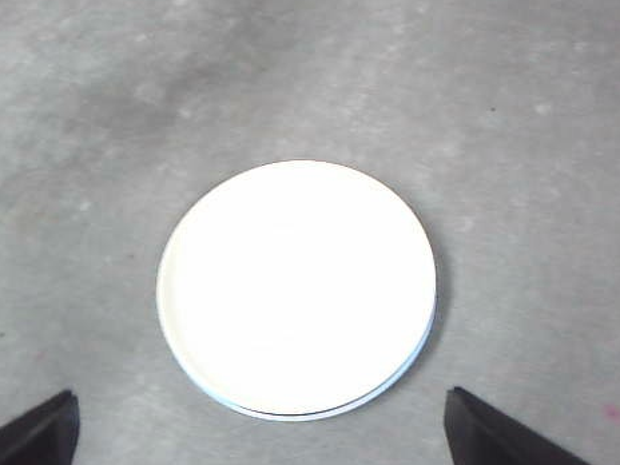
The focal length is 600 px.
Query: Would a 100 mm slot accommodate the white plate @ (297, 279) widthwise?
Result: Nope.
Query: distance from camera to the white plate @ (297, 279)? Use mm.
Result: About 471 mm.
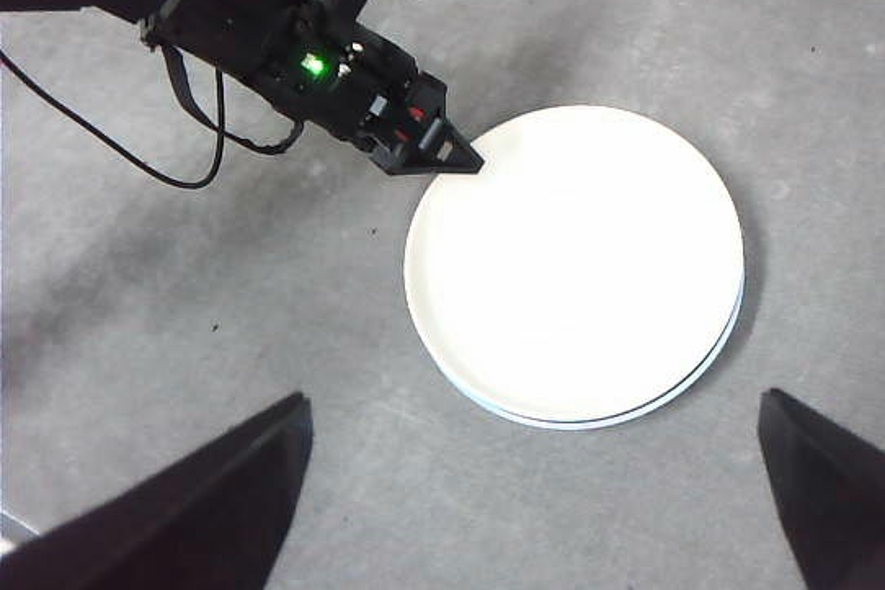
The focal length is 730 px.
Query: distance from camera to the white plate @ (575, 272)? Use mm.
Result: About 457 mm.
